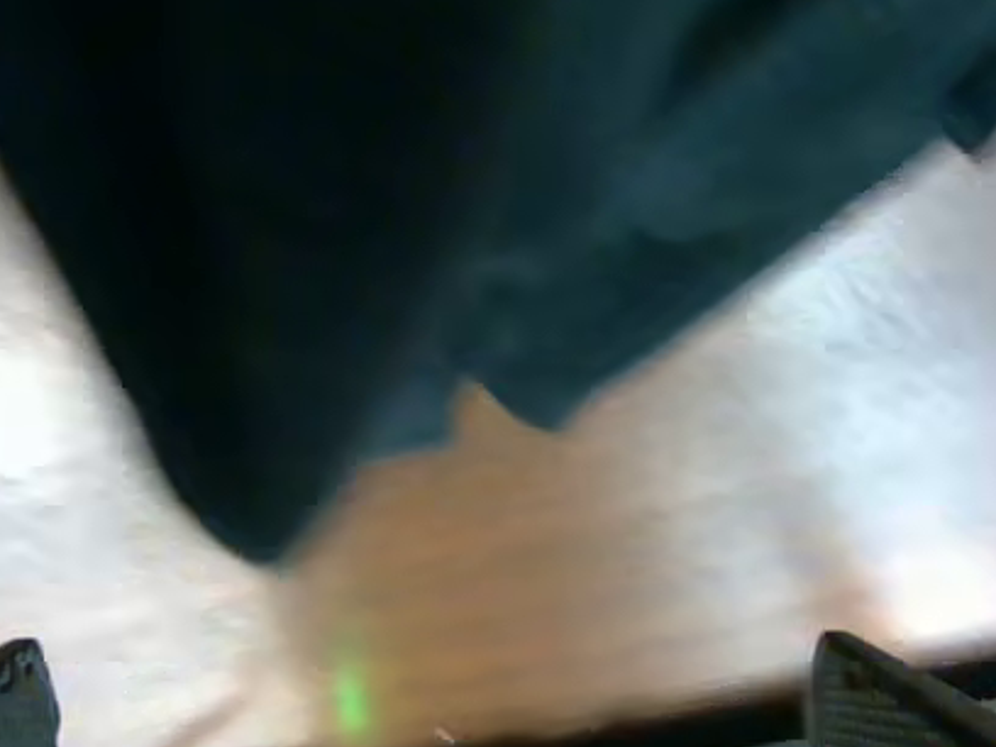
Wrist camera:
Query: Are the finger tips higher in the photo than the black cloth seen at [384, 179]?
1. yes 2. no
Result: 2
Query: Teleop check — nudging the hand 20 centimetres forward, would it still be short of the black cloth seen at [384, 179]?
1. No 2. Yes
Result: 1
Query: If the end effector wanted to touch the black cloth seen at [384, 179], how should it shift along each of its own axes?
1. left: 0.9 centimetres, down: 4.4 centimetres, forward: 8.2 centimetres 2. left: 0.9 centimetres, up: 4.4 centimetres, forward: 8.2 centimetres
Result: 2
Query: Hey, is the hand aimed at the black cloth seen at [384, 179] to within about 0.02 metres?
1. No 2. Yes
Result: 1
